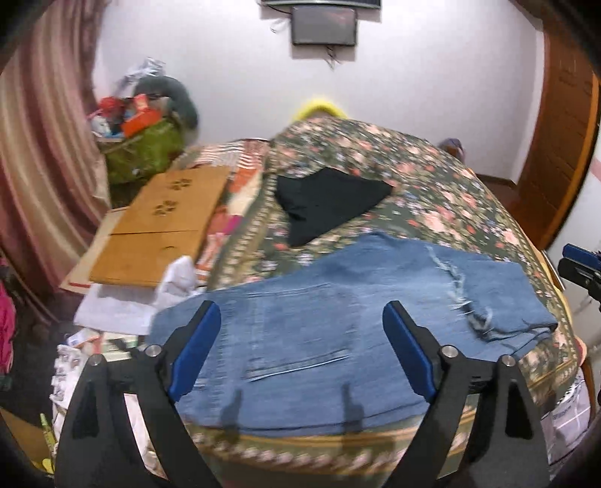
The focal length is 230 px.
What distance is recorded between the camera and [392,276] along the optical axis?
0.882 feet

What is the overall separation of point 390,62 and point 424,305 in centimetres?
161.5

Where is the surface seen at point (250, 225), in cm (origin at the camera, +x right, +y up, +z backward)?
(-10.5, 3.5, -46.1)

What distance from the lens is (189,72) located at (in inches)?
43.77

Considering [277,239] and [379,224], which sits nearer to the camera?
[379,224]

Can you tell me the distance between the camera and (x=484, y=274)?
27.0cm

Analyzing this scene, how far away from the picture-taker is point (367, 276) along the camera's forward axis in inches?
10.83

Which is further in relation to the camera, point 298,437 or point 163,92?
point 163,92

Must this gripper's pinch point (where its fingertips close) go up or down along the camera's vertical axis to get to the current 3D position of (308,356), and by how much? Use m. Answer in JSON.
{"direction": "down", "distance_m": 0.077}

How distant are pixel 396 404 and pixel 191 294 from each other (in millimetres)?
408

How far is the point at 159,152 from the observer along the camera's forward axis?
113.4 cm

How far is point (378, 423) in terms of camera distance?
0.14m

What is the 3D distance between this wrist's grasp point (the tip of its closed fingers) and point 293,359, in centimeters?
11.2

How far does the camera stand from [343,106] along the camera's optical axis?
1374 millimetres

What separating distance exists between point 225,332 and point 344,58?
1605mm

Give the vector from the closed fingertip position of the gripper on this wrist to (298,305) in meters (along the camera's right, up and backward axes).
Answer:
(-0.004, -0.037, -0.130)

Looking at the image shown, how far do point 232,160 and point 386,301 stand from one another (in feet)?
2.84

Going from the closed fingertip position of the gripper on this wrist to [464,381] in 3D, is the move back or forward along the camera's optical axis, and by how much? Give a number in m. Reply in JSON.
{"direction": "back", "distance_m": 0.080}

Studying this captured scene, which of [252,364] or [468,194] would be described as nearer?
[252,364]

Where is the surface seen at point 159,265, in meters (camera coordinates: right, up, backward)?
(-0.317, -0.050, -0.441)

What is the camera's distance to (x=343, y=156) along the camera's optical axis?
2.222 ft

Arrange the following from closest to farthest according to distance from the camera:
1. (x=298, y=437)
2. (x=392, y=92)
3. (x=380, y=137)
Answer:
1. (x=298, y=437)
2. (x=380, y=137)
3. (x=392, y=92)

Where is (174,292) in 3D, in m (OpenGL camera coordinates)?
(-0.239, -0.093, -0.378)

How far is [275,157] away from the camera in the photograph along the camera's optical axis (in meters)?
0.70

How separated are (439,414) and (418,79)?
1826 mm

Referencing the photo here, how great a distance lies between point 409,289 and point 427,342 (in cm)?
19.6

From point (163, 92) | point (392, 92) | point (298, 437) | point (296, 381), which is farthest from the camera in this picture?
point (392, 92)
